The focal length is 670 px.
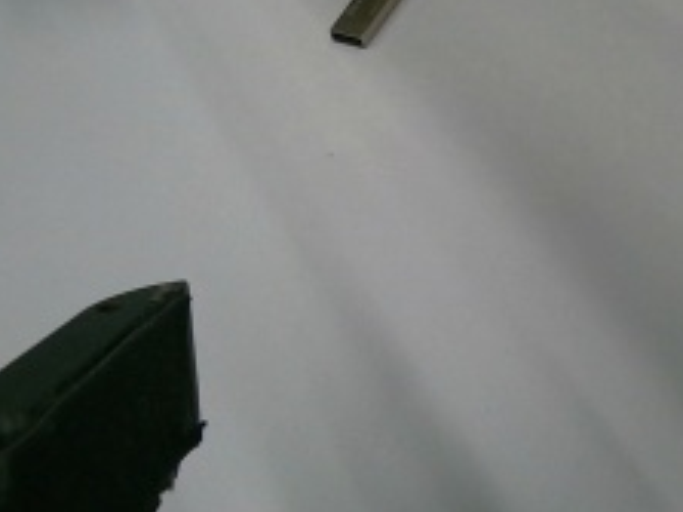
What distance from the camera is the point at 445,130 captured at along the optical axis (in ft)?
0.618

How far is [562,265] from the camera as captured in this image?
15.8 cm

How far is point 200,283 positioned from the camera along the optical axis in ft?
0.590

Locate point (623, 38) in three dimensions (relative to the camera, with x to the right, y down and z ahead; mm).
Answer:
(86, -67, 192)

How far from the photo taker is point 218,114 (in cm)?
21.1

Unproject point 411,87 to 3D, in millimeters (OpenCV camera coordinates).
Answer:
(22, -51, 200)

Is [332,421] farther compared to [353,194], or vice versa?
[353,194]

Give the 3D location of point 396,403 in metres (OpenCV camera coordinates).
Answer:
(0.013, 0.033, 0.150)

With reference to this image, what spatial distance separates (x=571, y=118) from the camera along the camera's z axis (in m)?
0.181

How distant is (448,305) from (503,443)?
3.6 cm

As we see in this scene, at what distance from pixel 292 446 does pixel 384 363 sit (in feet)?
0.090

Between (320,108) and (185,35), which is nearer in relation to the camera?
(320,108)

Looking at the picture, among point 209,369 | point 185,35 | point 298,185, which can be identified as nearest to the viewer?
point 209,369

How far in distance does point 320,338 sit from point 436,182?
5.3 centimetres

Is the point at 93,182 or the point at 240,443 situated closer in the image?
the point at 240,443

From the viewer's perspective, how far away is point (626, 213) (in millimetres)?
161

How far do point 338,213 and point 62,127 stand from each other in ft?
0.327

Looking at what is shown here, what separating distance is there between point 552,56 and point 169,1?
138mm

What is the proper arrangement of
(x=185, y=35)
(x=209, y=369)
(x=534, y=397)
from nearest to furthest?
(x=534, y=397)
(x=209, y=369)
(x=185, y=35)

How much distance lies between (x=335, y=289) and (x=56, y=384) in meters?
0.104

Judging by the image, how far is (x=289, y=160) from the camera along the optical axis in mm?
195

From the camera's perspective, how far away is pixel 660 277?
15.0 cm

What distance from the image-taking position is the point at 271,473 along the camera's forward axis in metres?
0.149
